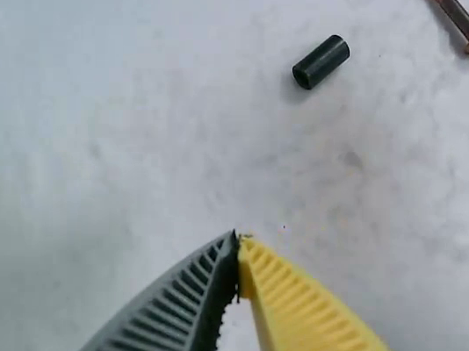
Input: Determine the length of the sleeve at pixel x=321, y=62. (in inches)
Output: Around 1.5 inches, longest side.
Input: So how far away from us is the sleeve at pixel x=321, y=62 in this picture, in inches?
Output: It's roughly 9.5 inches from the lens.
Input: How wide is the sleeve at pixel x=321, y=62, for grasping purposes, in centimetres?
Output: Close to 1.7 centimetres.
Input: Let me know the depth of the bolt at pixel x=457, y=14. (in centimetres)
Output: The bolt at pixel x=457, y=14 sits about 26.2 centimetres away.
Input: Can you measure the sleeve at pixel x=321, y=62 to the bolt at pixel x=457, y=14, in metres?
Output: Looks like 0.102 metres.
